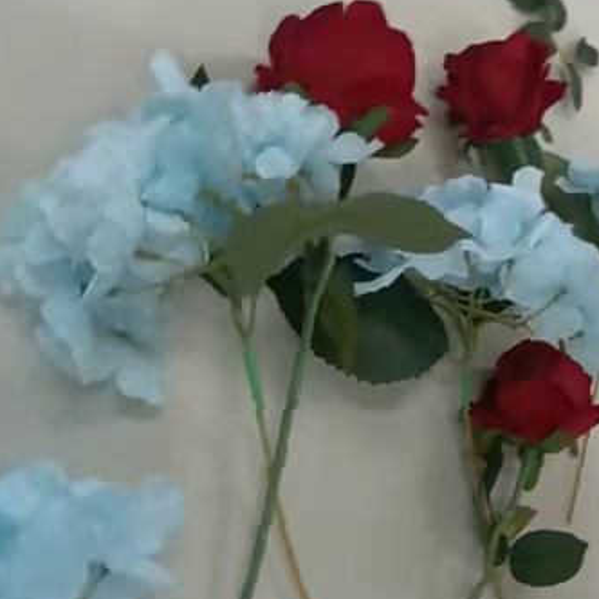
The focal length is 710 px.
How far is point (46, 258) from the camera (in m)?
0.26
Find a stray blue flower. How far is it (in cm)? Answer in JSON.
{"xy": [513, 244], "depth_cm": 37.4}
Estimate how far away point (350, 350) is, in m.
0.37
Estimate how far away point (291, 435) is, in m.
0.38
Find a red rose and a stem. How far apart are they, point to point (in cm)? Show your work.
Red rose: pixel (354, 60), depth ≈ 33.3 cm
Stem: pixel (285, 428), depth ≈ 34.5 cm
Gap in the image plane ≈ 17.9 cm
Depth gap = 34.5 - 33.3 = 1.2 cm
Straight-line distance = √(gap in the image plane² + depth gap²) = √(17.9² + 1.2²) = 17.9 cm
